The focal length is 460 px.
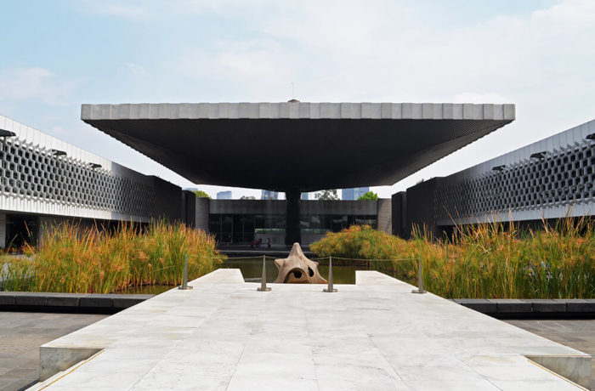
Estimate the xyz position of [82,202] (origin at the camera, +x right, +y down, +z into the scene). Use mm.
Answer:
(-11913, 399, 25266)

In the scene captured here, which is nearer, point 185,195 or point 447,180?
point 447,180

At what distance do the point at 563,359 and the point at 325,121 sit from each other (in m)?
17.4

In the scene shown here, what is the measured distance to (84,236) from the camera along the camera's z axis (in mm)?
9719

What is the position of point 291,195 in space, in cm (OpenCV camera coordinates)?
(-59, -4, 4231)

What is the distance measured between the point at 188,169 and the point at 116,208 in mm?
6742

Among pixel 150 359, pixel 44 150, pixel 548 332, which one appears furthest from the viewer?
pixel 44 150

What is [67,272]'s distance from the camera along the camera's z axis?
27.4ft

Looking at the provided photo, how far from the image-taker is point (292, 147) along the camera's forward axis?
83.1ft

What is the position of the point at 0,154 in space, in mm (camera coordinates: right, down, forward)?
(-12158, -1687, 18703)

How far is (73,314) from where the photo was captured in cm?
723

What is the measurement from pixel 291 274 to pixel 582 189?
14.3 meters

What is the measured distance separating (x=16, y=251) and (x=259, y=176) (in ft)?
59.5

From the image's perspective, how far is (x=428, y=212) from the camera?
36281mm

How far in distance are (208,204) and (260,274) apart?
34.3m

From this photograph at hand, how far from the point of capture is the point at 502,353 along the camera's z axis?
13.6ft

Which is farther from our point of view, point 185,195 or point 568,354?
point 185,195

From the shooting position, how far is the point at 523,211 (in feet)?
77.8

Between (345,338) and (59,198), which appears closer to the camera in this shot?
(345,338)

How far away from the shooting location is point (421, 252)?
34.8 feet

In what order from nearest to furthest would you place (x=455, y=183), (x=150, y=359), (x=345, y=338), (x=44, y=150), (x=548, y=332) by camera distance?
(x=150, y=359), (x=345, y=338), (x=548, y=332), (x=44, y=150), (x=455, y=183)

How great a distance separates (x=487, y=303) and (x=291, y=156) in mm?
21358

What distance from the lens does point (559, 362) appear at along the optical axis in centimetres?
391
